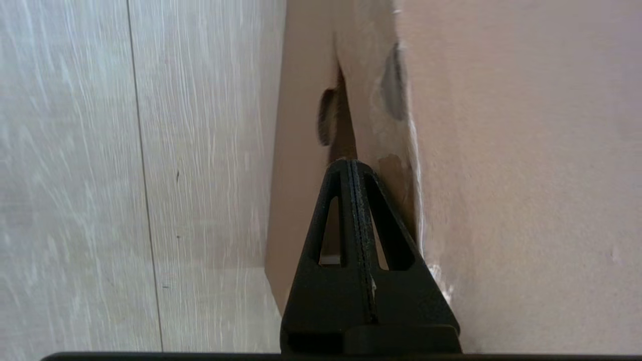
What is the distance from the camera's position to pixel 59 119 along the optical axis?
245 mm

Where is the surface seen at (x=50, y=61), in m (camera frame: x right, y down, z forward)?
(-0.196, -0.087, 0.236)

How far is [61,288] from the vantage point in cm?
26.9

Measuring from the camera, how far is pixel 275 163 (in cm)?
31.2

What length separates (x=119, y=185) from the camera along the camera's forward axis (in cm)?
27.1

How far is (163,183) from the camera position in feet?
0.93

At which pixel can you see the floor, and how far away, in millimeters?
(141, 175), 276 millimeters

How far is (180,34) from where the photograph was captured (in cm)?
26.6

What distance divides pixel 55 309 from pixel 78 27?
22.7cm

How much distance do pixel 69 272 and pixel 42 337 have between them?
0.06 meters

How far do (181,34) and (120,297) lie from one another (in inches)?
9.25

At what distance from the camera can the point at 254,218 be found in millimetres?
324

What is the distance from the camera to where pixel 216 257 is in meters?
0.32

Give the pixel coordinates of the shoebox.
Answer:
(527, 175)

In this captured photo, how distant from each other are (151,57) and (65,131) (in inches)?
3.40

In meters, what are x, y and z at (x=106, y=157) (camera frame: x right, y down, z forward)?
(-0.174, -0.018, 0.263)
